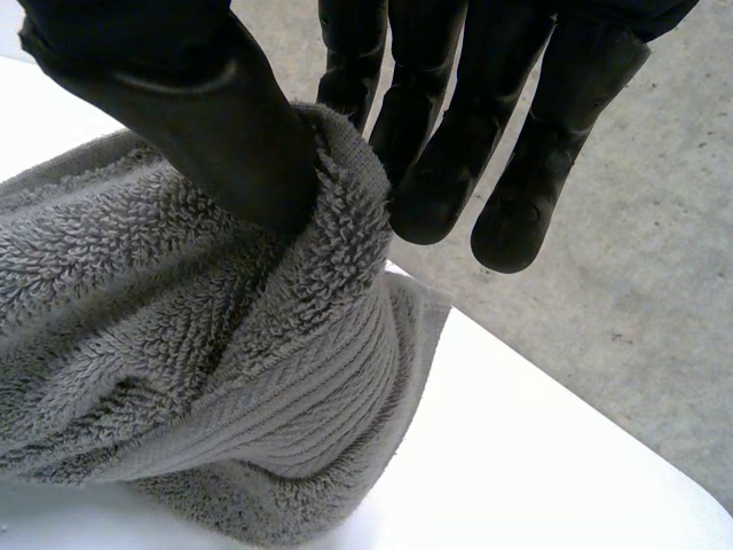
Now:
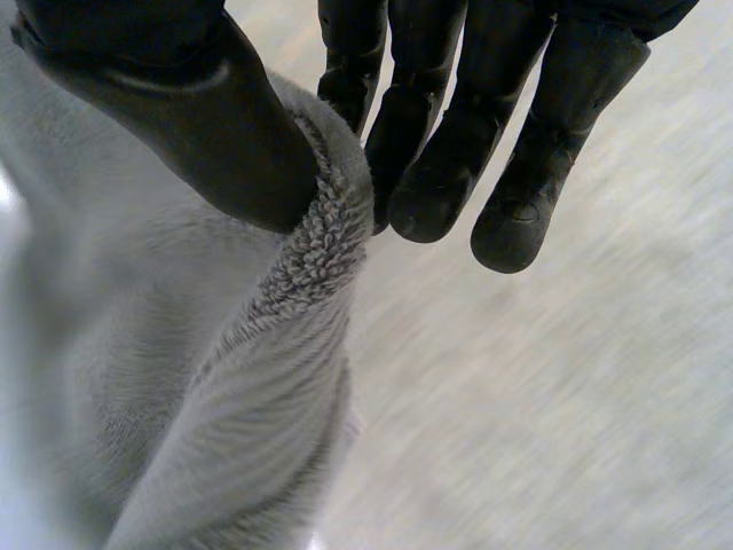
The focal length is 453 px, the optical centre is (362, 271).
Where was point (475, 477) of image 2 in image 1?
[613, 249]
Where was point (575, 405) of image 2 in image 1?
[699, 162]
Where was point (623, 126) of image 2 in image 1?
out of view
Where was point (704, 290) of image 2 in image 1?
out of view
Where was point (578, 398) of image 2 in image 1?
[701, 155]
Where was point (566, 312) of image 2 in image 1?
[677, 79]
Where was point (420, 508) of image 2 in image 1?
[569, 286]
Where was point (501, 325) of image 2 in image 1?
[612, 113]
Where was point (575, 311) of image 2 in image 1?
[687, 75]
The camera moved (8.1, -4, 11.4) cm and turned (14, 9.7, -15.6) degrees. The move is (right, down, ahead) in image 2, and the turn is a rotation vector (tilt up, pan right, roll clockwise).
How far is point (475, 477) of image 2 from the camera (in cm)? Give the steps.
In image 1: (613, 249)
Lens distortion: small
Without the rotation = (613, 249) rotated by (-14, -9.7, 15.6) degrees = (510, 413)
Disparity in y = 413 − 477 = -64 px
Pixels from centre = 413 − 271 = 142 px
Depth = (focal length × move down − pixels from centre × move ahead) ÷ disparity = (453 × (-4) − 142 × 11.4) ÷ (-64) = (-1812 − 1618.8) ÷ (-64) = -3430.8 ÷ (-64) = 53.6 cm
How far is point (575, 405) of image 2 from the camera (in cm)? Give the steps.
In image 1: (699, 162)
Lens distortion: small
Without the rotation = (699, 162) rotated by (-14, -9.7, 15.6) degrees = (592, 353)
Disparity in y = 353 − 405 = -52 px
Pixels from centre = 353 − 271 = 82 px
Depth = (focal length × move down − pixels from centre × move ahead) ÷ disparity = (453 × (-4) − 82 × 11.4) ÷ (-52) = (-1812 − 934.8) ÷ (-52) = -2746.8 ÷ (-52) = 52.8 cm
